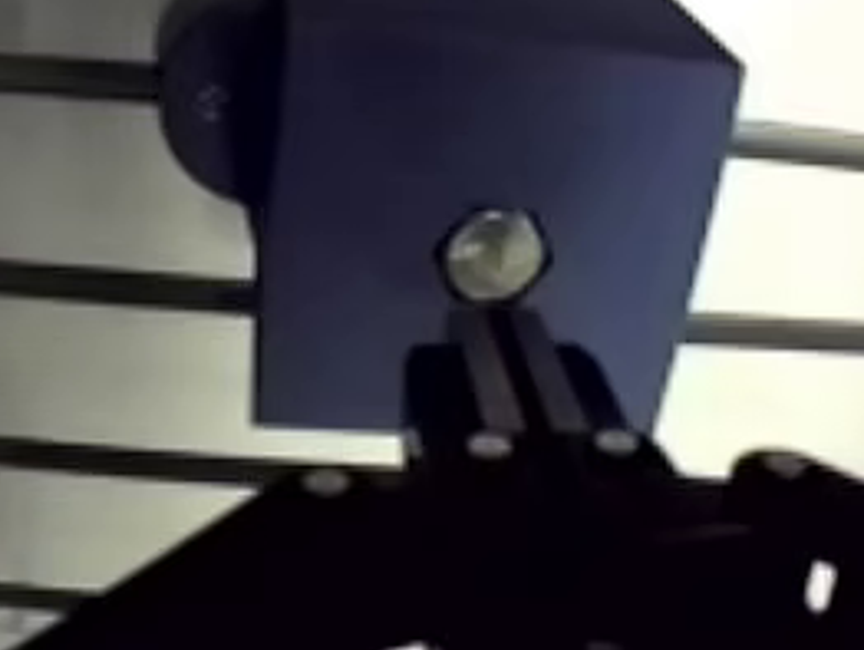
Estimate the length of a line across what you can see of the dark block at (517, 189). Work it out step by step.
Actual size ≈ 7.5 cm
Opposite edges: (270, 175), (715, 201)
Apparent size = √((715 - 270)² + (201 - 175)²) = 446 px
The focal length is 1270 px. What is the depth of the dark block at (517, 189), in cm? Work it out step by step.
Depth = focal length · actual size / apparent size = 1270 · 7.5 / 446 = 21.4 cm
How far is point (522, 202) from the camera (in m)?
0.203
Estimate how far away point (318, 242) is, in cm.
20.6
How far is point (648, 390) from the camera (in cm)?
21.6
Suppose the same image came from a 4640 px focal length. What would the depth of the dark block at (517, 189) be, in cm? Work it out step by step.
Depth = focal length · actual size / apparent size = 4640 · 7.5 / 446 = 78.0 cm
